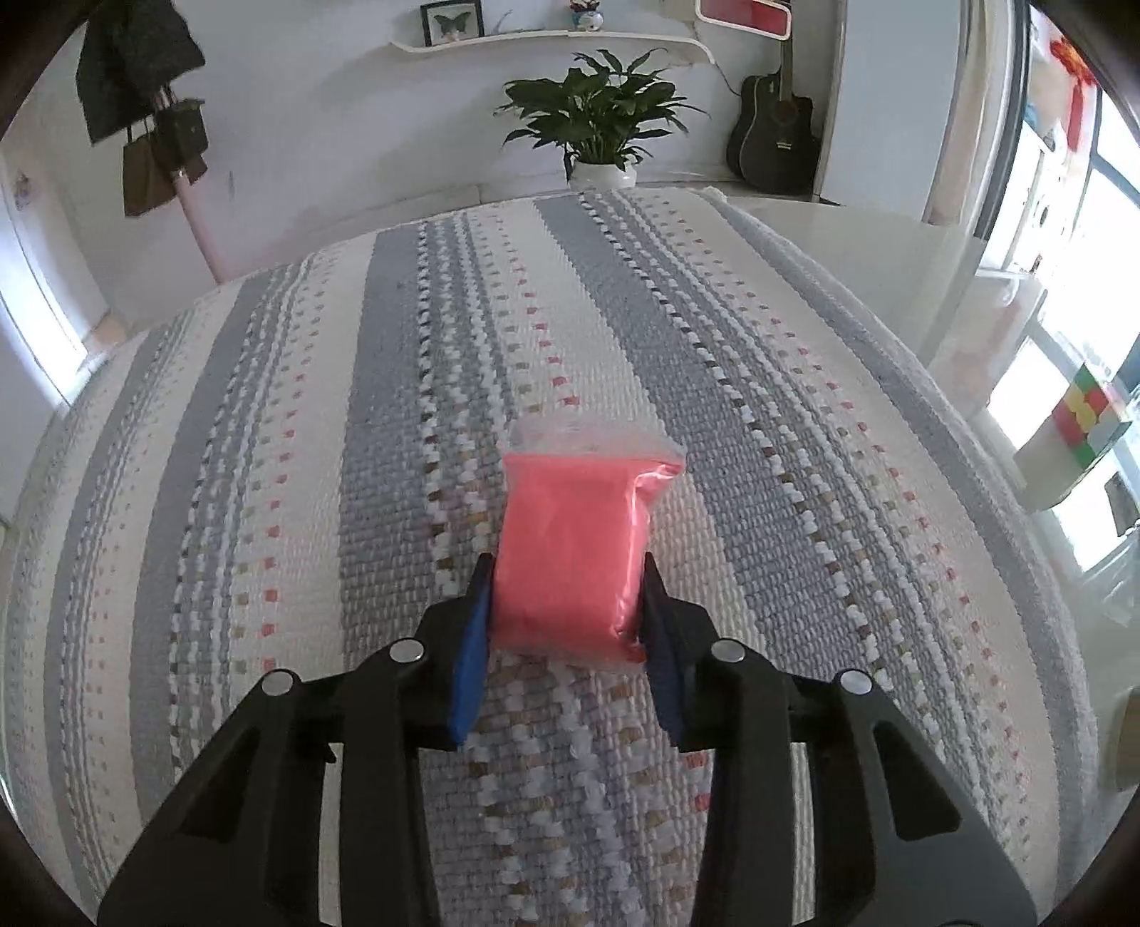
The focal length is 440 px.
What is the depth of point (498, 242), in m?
0.254
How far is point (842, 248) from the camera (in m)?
0.280
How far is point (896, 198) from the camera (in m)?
1.106
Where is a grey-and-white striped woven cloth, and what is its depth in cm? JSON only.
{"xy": [285, 429], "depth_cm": 16.9}
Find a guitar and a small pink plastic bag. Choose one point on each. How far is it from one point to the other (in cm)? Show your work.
Guitar: pixel (777, 144), depth ≈ 120.0 cm
Small pink plastic bag: pixel (576, 540), depth ≈ 10.8 cm
Difference in the image plane ≈ 146.6 cm
Depth difference = 120.0 - 10.8 = 109.2 cm
Total distance = sqrt(difference in the image plane^2 + depth difference^2) = sqrt(146.6^2 + 109.2^2) = 182.8 cm
